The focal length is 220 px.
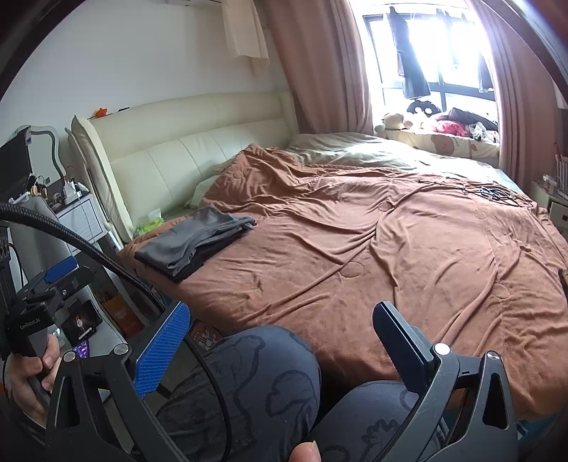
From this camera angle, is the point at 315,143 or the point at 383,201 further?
the point at 315,143

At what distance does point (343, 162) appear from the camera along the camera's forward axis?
1228 mm

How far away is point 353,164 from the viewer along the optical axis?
47.23 inches

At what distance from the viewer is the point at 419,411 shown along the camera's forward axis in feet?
0.141

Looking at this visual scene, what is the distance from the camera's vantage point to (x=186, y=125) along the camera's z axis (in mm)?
1085

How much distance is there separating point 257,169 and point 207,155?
0.346m

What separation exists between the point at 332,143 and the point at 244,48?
38.52 inches

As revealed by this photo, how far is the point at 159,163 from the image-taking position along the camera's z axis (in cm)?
97.0

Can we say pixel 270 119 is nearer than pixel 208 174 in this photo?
No

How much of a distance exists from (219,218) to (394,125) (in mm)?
1570

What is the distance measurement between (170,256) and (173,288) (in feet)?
0.305

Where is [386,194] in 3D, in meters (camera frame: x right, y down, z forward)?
(0.404, -0.180, 0.815)

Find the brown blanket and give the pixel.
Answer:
(391, 249)

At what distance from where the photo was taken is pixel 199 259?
614 millimetres

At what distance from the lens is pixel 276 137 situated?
1712 mm

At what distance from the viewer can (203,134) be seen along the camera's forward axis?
119.7 centimetres

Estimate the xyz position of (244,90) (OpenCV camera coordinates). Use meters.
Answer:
(-0.314, -1.199, 1.509)

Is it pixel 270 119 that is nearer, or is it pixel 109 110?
pixel 109 110
